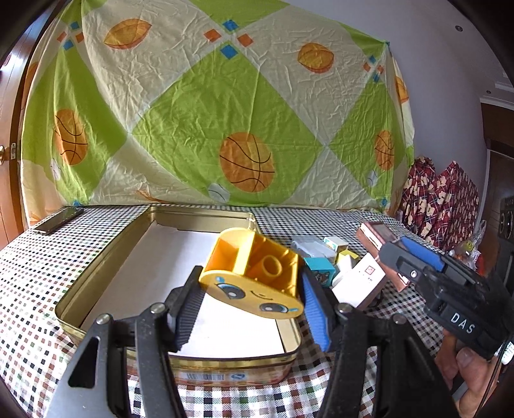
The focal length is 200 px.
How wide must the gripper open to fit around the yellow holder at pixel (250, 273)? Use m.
Approx. 0.051 m.

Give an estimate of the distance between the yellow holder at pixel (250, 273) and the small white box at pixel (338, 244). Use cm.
Approx. 27.6 cm.

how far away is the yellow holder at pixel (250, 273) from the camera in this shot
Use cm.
Approx. 9.4 cm.

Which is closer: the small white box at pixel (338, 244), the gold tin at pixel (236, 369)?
The gold tin.

